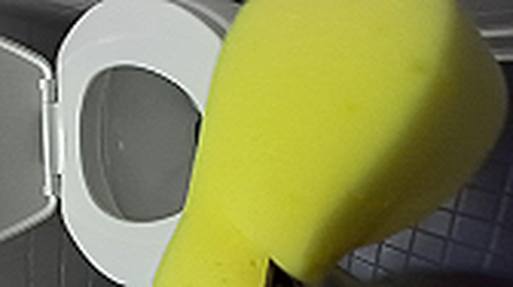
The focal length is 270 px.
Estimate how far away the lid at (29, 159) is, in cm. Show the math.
Actual span ≈ 30.3 cm
Endpoints: (29, 50), (29, 227)
Span in the image = 227 - 50 = 177 px
Depth = focal length × actual span / span in the image = 270 × 30.3 / 177 = 46.2 cm
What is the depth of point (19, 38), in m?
0.63
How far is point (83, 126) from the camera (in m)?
0.45
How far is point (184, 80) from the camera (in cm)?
29.9
